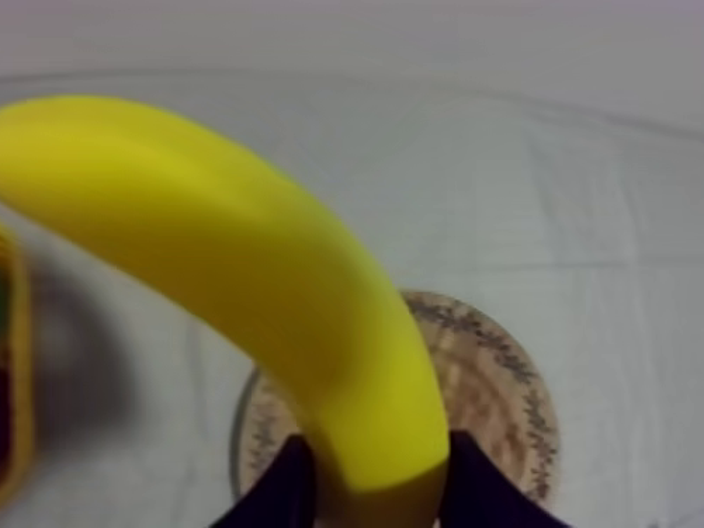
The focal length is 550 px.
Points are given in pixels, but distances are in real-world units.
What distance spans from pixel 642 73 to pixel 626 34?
0.087 metres

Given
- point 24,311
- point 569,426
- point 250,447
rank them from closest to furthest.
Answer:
point 24,311
point 250,447
point 569,426

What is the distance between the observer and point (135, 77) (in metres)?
0.483

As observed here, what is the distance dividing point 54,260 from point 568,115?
1.955 ft

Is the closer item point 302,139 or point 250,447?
point 250,447

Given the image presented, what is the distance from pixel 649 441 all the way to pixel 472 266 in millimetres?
303

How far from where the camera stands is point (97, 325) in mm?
442

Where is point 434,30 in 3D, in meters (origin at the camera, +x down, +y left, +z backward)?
(-0.213, -0.075, -0.459)

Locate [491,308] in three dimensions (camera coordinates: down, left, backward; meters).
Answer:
(0.045, -0.142, -0.545)

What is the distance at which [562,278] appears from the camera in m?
0.575

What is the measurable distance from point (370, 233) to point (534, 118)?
260 mm

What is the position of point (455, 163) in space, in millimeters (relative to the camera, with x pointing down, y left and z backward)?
(-110, -113, -579)

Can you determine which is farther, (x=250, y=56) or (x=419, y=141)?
(x=419, y=141)

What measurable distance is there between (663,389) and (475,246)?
29.9 cm

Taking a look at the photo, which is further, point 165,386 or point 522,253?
point 522,253

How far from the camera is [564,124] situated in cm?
62.5

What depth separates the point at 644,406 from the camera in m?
0.552

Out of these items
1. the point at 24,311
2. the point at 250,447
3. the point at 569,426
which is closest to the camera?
the point at 24,311

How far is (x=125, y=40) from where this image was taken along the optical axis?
424mm

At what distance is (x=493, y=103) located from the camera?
59.1 centimetres

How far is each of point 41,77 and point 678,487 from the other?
0.841 metres

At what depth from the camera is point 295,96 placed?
1.764 feet

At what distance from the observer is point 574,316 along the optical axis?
0.565 meters
